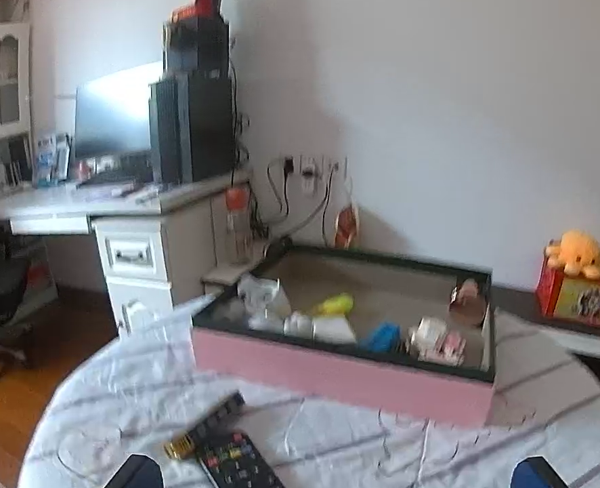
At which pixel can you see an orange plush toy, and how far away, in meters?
[576, 254], 1.062 meters

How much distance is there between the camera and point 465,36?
119.7 cm

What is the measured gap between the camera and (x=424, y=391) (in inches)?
12.17

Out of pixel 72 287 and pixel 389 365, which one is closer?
pixel 389 365

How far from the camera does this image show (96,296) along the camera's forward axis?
2.152 m

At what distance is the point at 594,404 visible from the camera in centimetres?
30.9

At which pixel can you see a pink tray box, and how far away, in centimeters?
(343,376), 33.4 centimeters

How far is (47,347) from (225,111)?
1395 millimetres

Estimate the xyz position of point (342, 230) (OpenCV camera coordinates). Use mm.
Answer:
(141, -46, 1411)

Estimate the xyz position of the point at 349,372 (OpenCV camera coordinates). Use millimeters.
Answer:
(41, 105, 331)

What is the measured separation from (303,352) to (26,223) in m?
1.495

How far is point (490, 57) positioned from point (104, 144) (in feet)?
4.931

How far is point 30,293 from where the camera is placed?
82.64 inches

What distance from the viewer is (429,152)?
134.7cm

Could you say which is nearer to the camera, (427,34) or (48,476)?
(48,476)

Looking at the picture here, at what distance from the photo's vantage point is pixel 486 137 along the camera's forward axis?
4.138 ft

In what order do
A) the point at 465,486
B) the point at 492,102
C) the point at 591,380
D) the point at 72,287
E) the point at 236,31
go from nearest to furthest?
the point at 465,486 < the point at 591,380 < the point at 492,102 < the point at 236,31 < the point at 72,287

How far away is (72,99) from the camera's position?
1868mm

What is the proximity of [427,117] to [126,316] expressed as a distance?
1199 millimetres
